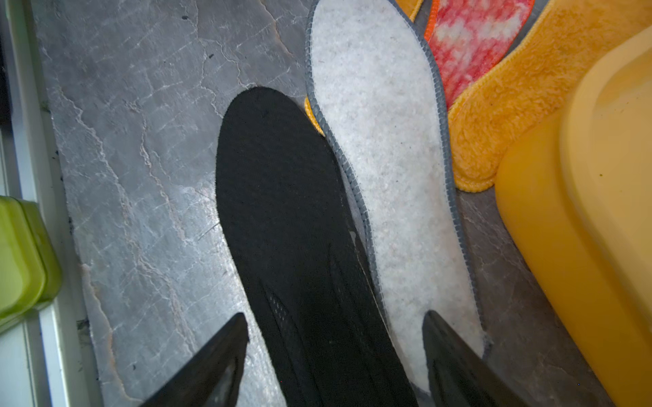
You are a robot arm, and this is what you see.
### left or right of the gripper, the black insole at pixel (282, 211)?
left

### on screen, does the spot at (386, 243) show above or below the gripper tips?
above

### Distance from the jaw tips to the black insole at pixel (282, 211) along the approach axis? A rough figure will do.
about 7 centimeters

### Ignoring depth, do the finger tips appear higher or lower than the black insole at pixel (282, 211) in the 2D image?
lower

